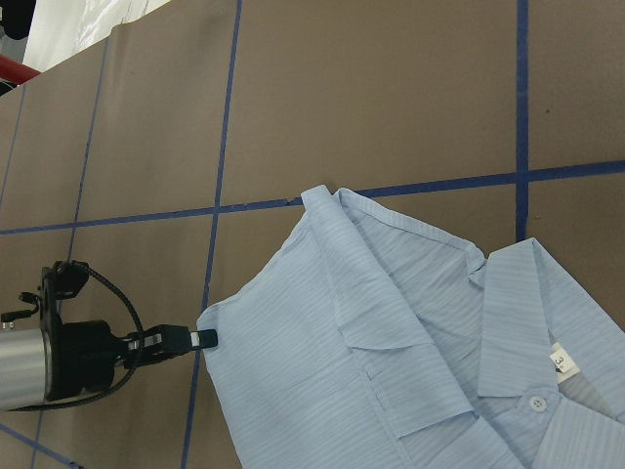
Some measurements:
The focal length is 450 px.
Estimate the camera's range to the spot at 348,108.
Answer:
20.5 inches
How far is the spot at 550,223 from me, looking through this camera?
Answer:
14.8 inches
How far does the camera sit from the spot at 245,310?
Answer:
21.6 inches
Is the spot at 256,292 more in the foreground than the spot at 433,376? (Y/N)
Answer:
N
Determine the distance from the spot at 240,311 to the spot at 200,325.
Answer:
2.7 inches
If I'm looking through this camera, how far away is the spot at 200,325?
Answer:
23.0 inches
Give me the depth of the spot at 240,311.
Answer:
21.8 inches
